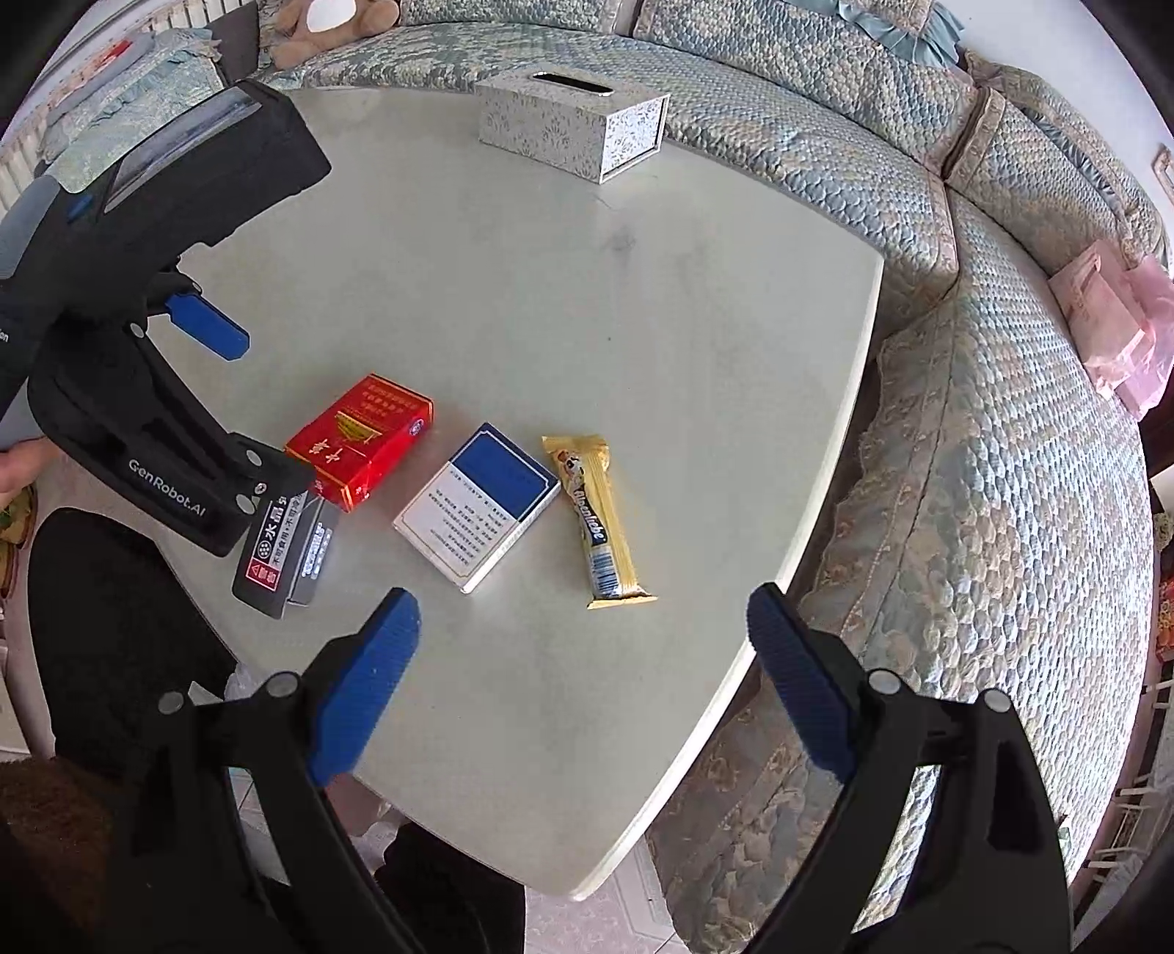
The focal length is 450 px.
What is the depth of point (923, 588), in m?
0.34
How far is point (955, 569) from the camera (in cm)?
33.0
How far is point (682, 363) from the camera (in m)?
0.32
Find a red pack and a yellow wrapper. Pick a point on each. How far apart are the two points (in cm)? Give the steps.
Red pack: at (368, 428), depth ≈ 24.4 cm
Yellow wrapper: at (580, 459), depth ≈ 26.0 cm
Offset in the image plane ≈ 12.7 cm
Depth offset = 26.0 - 24.4 = 1.6 cm
Total distance = √(offset in the image plane² + depth offset²) = √(12.7² + 1.6²) = 12.8 cm
